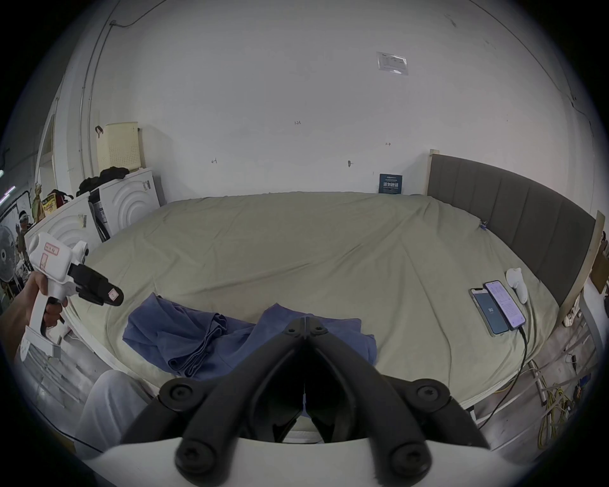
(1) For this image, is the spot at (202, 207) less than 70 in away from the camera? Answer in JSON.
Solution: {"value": true}
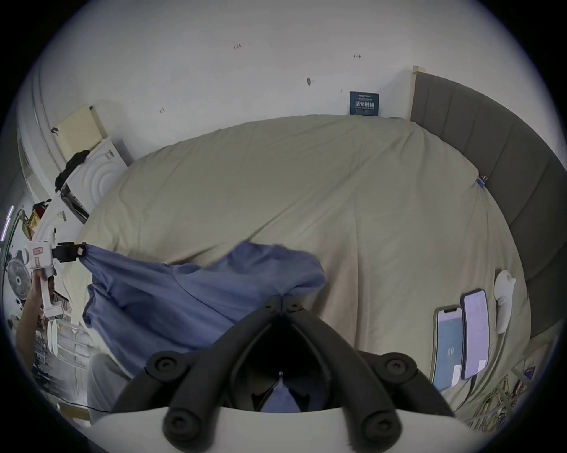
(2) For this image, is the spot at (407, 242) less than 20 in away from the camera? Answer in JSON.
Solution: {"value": true}
